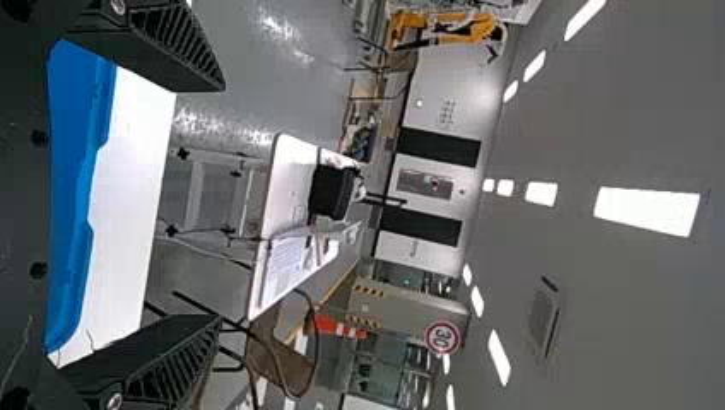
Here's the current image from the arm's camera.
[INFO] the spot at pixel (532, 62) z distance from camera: 763 centimetres.
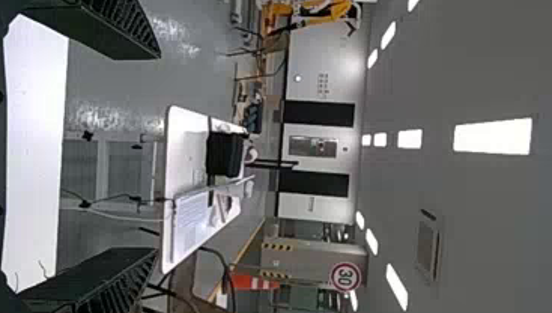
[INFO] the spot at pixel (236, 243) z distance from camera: 611 centimetres.
